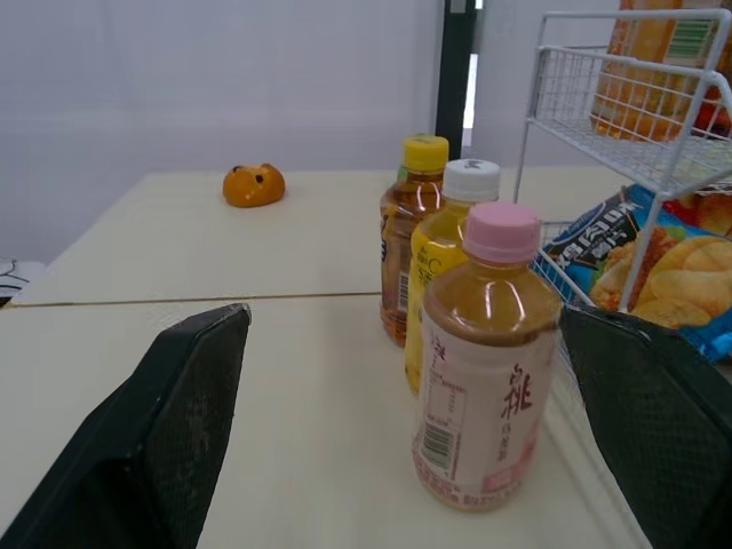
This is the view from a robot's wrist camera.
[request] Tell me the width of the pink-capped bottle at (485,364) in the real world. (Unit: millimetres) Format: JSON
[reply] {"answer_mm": 58}
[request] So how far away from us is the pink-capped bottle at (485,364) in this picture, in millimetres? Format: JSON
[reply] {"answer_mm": 196}
